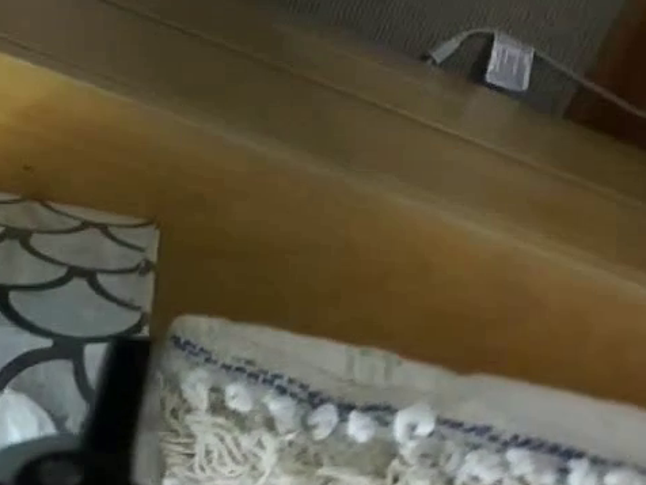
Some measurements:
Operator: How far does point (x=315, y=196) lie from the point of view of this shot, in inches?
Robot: 17.4 inches
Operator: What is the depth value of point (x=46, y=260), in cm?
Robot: 35.8 centimeters
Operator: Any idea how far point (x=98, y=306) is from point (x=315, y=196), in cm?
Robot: 13.8 centimeters
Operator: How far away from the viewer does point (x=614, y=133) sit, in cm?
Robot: 129.8 centimeters
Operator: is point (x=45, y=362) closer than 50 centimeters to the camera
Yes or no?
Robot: Yes
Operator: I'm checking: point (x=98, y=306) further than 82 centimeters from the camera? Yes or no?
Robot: No
